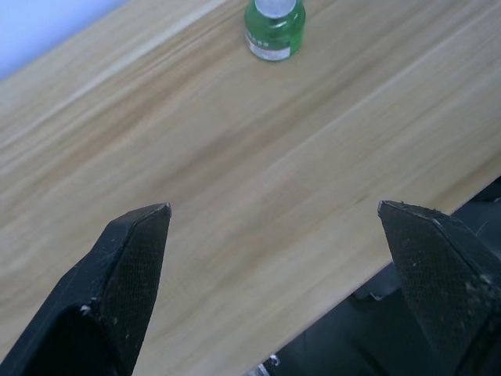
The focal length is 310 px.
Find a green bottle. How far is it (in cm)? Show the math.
Position in the image: (274, 29)
Edge pixels: (245, 30), (302, 30)
Apparent span = 302 - 245 = 57 px
Physical span: about 4.0 cm
Depth = focal length * physical span / apparent span = 310 * 4.0 / 57 = 21.8 cm
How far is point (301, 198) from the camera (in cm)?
22.1
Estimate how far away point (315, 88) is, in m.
0.238
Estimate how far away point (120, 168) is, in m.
0.238
